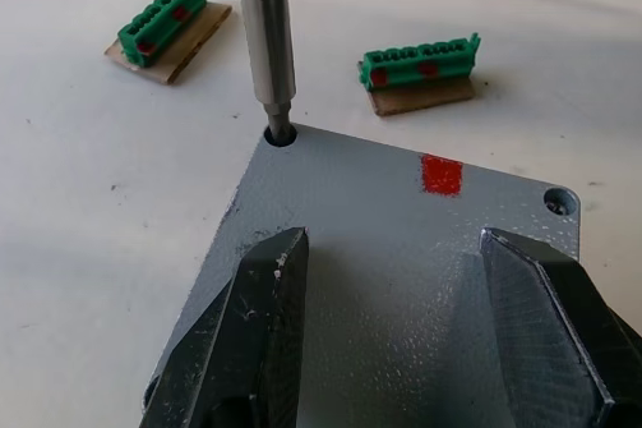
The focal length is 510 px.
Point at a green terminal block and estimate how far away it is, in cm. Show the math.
Location: (146, 36)
Opposite edges: (152, 4), (179, 31)
Size in the image = sqrt((179 - 152)**2 + (31 - 4)**2) = 38 px
Actual size ~ 1.4 cm
Depth = focal length * actual size / size in the image = 510 * 1.4 / 38 = 18.8 cm
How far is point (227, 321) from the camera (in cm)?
6.3
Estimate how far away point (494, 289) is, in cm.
9.2
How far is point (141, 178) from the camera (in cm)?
17.5
